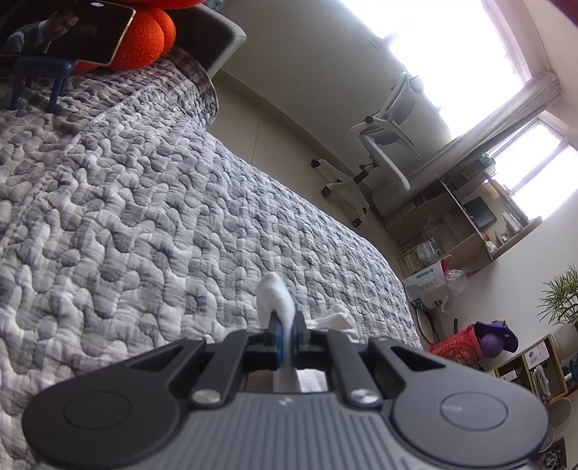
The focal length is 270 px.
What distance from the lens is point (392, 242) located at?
7.656 ft

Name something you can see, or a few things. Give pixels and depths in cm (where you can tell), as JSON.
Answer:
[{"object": "orange plush cushion", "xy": [151, 32]}, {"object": "phone", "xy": [72, 32]}, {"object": "white garment", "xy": [276, 296]}, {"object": "white office chair", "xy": [386, 141], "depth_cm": 180.7}, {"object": "cardboard box", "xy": [427, 285], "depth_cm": 172.1}]

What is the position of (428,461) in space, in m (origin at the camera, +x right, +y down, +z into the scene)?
(0.029, 0.041, 0.036)

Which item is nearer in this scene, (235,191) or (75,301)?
(75,301)

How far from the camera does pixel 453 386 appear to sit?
56 millimetres

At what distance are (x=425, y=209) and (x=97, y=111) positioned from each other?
2493mm

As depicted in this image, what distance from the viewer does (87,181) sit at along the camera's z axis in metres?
0.171

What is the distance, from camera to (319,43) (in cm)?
153.9

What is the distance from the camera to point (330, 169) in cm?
190.5

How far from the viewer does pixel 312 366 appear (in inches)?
3.91

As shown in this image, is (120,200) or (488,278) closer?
(120,200)

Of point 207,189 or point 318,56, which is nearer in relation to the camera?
point 207,189

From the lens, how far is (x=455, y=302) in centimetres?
179.4

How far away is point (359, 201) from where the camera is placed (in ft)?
6.099

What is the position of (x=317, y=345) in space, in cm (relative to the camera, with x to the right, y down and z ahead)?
(1.3, 3.6, 10.2)

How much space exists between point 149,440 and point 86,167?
222 mm

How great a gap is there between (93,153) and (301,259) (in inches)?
10.05

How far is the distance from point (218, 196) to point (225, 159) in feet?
0.266
